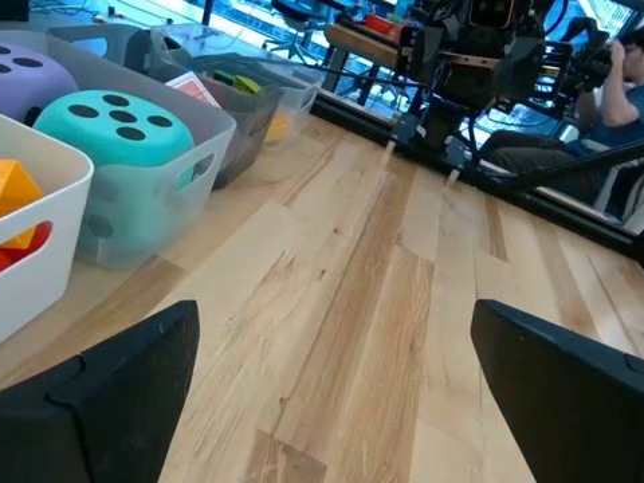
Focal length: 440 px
Is the fingertip distance to the purple die shorter than 0.6 metres?
Answer: Yes
